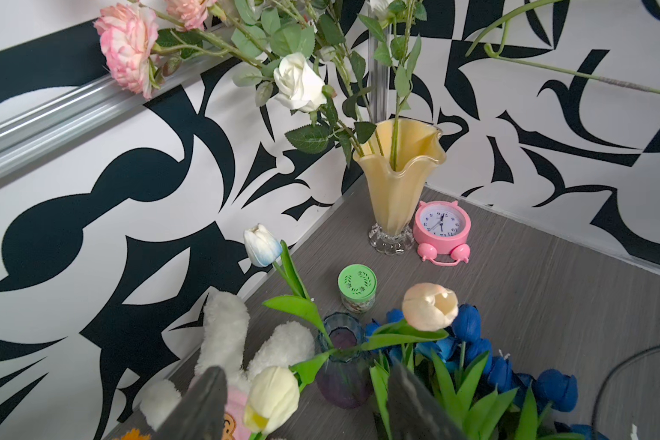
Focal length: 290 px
If the purple vase slid a bit rightward in the camera's view, would the room between it and the gripper become smaller or larger? Answer: larger
Nudging the purple vase sideways with fingers on its right side in the camera's view: away from the gripper or toward the gripper? Answer: toward the gripper
If this photo were flipped upside down, would the leaf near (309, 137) appear above the purple vase? Answer: no
